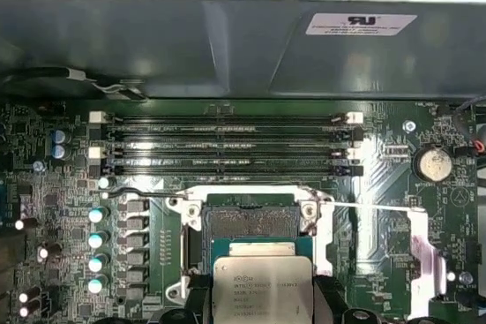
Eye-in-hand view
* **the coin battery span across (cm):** 2.4
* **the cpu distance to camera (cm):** 15.0
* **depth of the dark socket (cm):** 21.2
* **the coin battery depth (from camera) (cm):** 21.2
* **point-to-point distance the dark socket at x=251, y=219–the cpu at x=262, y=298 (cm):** 6.6
